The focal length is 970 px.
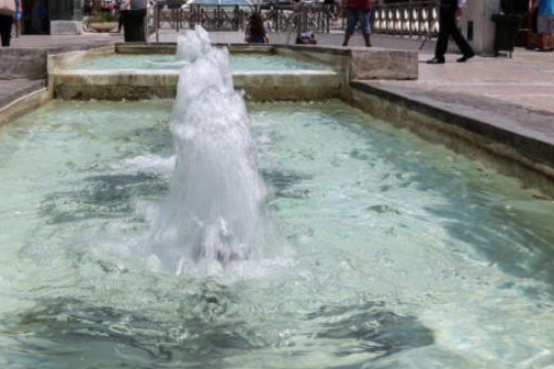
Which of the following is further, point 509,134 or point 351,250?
point 509,134

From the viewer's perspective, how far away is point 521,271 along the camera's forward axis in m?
4.38

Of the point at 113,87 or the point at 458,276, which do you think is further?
the point at 113,87

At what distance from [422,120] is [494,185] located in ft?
7.27

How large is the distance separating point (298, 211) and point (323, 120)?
14.0ft

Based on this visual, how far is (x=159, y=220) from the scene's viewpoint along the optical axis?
4.89 m

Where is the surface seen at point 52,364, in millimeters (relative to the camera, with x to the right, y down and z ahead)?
(-726, 577, 3119)

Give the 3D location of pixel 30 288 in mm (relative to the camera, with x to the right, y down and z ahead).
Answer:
(-1021, 428, 3971)

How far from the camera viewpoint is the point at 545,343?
349 centimetres

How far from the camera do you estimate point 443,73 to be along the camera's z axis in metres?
13.1

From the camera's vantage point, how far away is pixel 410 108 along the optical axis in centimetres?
871

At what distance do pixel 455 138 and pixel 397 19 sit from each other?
71.1ft

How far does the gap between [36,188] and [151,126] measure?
123 inches

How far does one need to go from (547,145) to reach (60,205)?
289cm

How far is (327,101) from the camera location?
11326mm

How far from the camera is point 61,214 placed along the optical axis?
17.3ft

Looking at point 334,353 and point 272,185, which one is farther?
point 272,185

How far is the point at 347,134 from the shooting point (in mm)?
8712

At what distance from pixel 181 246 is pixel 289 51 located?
12.4m

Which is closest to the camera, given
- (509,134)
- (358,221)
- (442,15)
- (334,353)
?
(334,353)

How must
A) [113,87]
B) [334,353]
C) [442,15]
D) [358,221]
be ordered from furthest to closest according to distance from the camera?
1. [442,15]
2. [113,87]
3. [358,221]
4. [334,353]

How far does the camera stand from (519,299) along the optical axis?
157 inches

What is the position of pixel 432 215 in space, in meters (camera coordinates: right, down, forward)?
(0.86, 0.17, 5.47)
